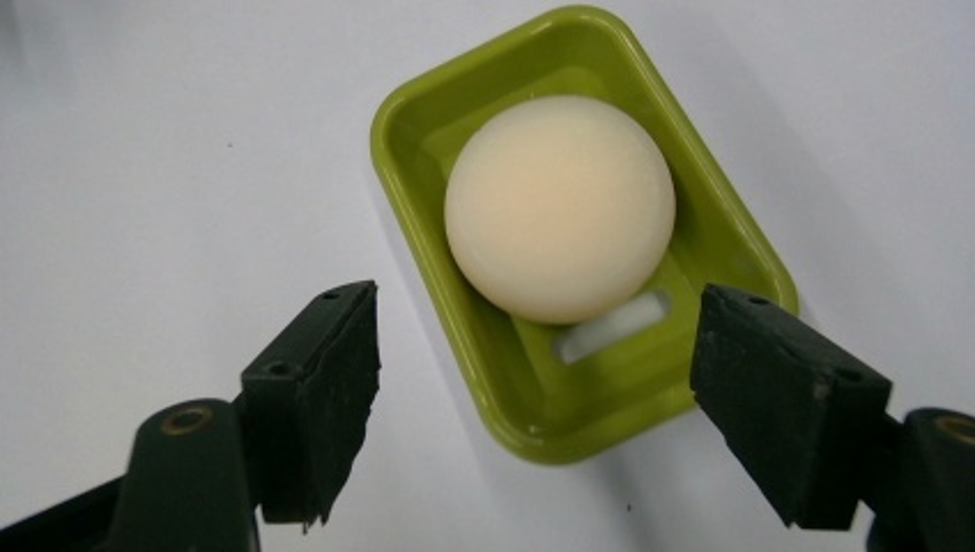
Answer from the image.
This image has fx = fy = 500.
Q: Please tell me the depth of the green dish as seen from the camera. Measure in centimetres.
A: 18
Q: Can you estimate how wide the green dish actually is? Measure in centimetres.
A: 9
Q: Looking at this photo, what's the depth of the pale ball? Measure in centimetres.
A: 13
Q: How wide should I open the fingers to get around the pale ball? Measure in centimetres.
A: 6
